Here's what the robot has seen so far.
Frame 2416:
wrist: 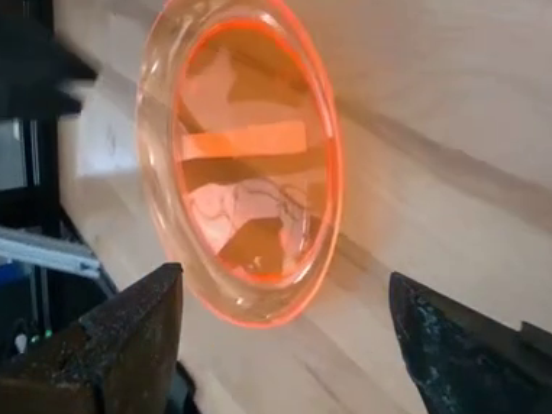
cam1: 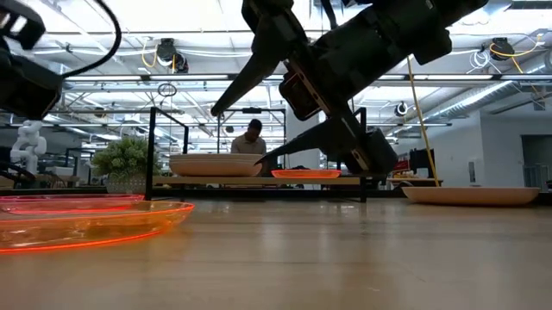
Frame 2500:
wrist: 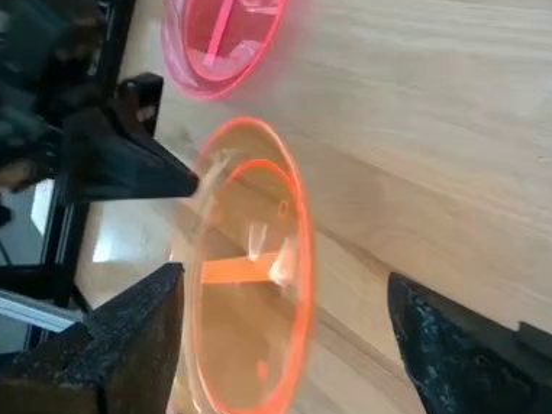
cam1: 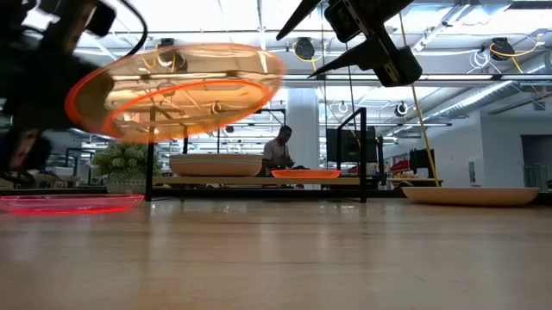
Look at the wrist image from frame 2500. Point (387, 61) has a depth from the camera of 10.6 inches.
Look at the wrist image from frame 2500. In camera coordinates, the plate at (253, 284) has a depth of 13.2 inches.
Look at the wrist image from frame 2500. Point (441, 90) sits 9.8 inches from the camera.
